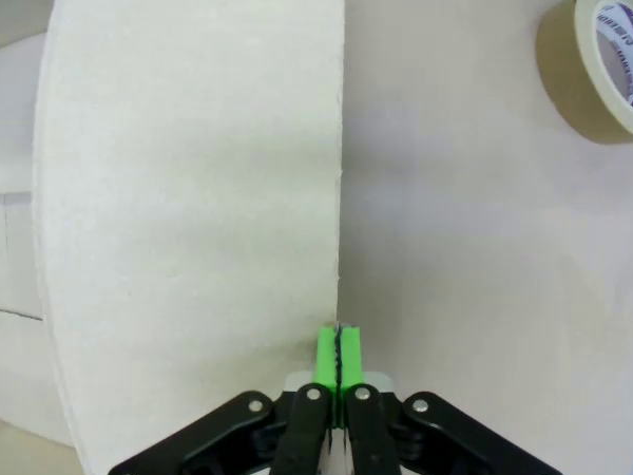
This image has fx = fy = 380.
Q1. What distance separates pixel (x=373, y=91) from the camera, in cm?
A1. 20.9 centimetres.

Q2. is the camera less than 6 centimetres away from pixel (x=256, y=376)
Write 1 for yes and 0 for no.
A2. 0

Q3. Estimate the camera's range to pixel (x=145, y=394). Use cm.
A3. 13.0 centimetres.

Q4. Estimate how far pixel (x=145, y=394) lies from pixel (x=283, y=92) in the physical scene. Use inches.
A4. 4.9 inches.

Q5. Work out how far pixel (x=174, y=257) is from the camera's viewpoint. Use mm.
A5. 125 millimetres.

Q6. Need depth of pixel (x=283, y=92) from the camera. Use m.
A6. 0.122 metres.

